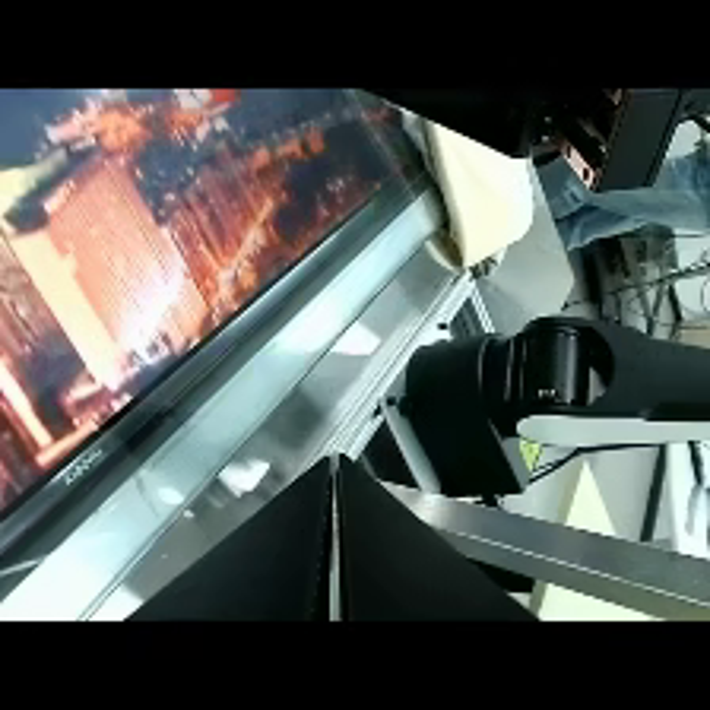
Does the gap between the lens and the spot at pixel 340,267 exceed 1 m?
no
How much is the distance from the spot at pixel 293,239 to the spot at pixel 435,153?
Between the spot at pixel 293,239 and the spot at pixel 435,153, the distance is 0.243 m.
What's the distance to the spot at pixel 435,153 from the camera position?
In this image, the depth of the spot at pixel 435,153 is roughly 0.756 m.
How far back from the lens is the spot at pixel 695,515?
From the look of it, the spot at pixel 695,515 is 1.475 m from the camera.
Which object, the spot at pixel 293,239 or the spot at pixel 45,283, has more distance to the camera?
Ranking the spot at pixel 293,239 and the spot at pixel 45,283 by depth, the farther comes out as the spot at pixel 293,239.
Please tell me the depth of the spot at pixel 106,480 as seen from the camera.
In camera coordinates, the spot at pixel 106,480 has a depth of 0.421 m.
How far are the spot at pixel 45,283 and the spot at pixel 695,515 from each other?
The segment joining the spot at pixel 45,283 and the spot at pixel 695,515 has a length of 1.409 m.
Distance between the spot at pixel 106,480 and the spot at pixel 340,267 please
The actual distance between the spot at pixel 106,480 and the spot at pixel 340,267 is close to 0.289 m.
